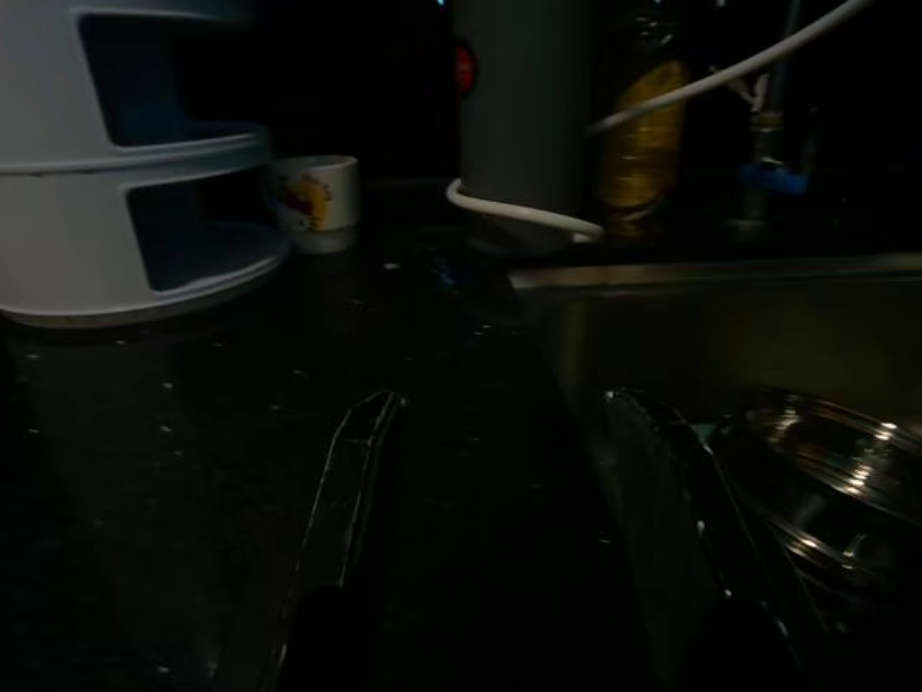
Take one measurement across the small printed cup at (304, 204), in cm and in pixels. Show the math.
True span ≈ 7.8 cm
Opposite edges: (268, 204), (357, 204)
Span in pixels = 357 - 268 = 89 px
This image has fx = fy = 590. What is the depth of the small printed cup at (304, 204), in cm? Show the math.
Depth = focal length × true span / span in pixels = 590 × 7.8 / 89 = 51.7 cm
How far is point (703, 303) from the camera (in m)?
0.514
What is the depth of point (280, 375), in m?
0.328
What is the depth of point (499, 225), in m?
0.493
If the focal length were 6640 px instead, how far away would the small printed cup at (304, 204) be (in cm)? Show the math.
Depth = focal length × true span / span in pixels = 6640 × 7.8 / 89 = 581.9 cm
